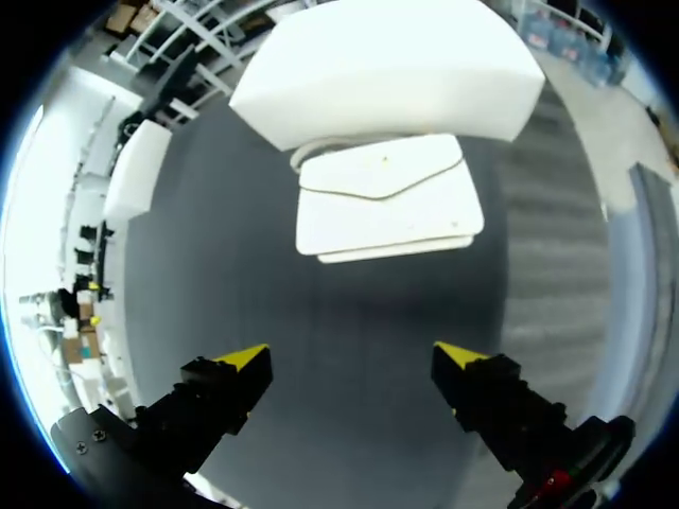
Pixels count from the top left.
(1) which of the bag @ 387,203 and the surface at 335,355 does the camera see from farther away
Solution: the surface at 335,355
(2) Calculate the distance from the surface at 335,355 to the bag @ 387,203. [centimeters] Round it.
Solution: about 20 cm
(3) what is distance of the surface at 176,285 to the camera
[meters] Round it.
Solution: about 0.41 m
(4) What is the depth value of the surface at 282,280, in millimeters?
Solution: about 318 mm
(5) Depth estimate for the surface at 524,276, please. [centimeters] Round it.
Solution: about 22 cm
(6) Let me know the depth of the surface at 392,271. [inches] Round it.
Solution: about 11 in
